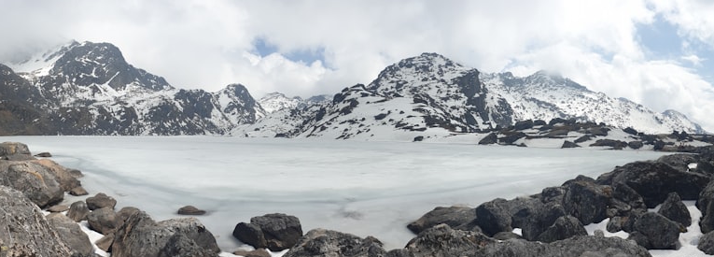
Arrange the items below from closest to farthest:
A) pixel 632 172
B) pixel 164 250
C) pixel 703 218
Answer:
pixel 164 250, pixel 703 218, pixel 632 172

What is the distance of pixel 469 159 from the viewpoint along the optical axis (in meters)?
65.7

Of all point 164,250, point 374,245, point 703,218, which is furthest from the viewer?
point 703,218

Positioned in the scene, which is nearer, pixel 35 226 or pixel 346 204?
pixel 35 226

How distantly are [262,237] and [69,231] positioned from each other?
618 cm

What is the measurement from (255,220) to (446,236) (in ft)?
30.7

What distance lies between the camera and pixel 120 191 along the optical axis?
27.1 meters

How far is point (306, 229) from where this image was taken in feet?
64.3

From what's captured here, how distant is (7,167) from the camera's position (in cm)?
1838

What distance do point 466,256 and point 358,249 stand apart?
115 inches

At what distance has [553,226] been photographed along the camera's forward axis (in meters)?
14.1

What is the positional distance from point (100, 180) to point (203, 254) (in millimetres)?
29351

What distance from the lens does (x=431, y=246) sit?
9.62 metres

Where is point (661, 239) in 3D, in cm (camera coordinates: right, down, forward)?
(989, 361, 1325)

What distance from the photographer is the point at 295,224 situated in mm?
16741

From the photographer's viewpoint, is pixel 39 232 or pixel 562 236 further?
pixel 562 236

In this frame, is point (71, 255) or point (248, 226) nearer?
point (71, 255)

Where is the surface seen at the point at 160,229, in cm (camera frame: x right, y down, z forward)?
(-608, 311, 1266)

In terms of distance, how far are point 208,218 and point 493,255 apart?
17.4 metres

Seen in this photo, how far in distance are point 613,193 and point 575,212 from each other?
200 cm

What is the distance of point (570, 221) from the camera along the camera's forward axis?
1380cm

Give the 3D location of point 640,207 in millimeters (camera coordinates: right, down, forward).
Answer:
(12218, 3376, 17564)

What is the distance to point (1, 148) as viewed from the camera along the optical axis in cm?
3539
